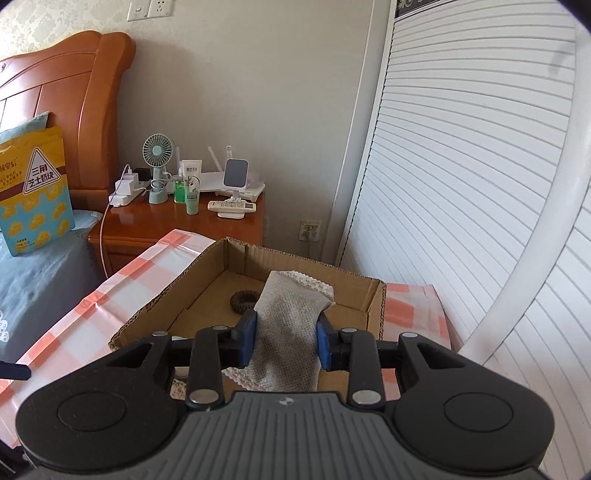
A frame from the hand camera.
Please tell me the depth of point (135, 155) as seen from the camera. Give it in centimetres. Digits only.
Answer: 87.9
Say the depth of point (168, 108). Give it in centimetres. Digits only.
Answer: 80.2
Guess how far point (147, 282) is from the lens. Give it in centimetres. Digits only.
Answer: 41.1
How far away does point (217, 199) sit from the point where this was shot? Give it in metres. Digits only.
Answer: 0.830
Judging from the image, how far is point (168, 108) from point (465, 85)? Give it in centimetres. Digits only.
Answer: 88.9
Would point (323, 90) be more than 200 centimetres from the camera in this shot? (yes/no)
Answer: No.
